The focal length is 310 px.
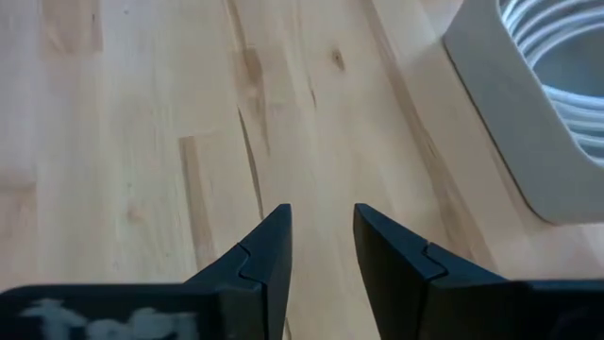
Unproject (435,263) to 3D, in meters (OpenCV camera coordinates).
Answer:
(0.030, 0.020, 0.067)

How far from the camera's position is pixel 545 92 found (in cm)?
17.8

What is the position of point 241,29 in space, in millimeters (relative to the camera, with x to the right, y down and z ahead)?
(-46, -110, 240)

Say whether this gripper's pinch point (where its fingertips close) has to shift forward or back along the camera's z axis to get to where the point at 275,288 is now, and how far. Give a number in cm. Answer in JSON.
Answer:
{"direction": "back", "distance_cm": 3.8}

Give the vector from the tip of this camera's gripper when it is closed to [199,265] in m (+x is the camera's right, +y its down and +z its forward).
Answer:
(-0.071, 0.039, 0.074)

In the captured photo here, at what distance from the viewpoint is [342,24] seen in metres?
0.253

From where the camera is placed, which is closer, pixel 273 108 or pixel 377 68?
pixel 273 108

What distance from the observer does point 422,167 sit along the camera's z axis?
8.63 inches

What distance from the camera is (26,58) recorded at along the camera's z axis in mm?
214

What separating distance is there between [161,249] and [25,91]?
146 millimetres

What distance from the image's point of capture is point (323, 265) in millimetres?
191

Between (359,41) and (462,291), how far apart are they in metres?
0.233

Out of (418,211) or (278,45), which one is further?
(278,45)

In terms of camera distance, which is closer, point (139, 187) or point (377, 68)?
point (139, 187)

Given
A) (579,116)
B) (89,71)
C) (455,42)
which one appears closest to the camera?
(579,116)

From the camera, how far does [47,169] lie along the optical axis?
19.1 cm

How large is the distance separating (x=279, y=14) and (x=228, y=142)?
4.68 inches

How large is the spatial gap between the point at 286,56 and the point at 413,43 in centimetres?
10.8

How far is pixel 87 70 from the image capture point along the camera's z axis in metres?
0.216

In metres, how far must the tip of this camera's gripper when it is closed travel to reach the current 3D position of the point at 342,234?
0.093

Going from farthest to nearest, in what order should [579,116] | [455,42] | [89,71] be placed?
1. [455,42]
2. [89,71]
3. [579,116]

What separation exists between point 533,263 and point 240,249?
22.1 cm

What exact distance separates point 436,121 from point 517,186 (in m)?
0.074

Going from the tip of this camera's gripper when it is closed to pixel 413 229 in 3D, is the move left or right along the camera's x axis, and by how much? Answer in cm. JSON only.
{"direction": "right", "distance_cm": 6.5}

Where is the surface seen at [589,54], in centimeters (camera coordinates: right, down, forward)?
(24.6, -9.8, 25.9)

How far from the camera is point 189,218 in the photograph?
7.53 inches

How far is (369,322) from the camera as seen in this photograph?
183 mm
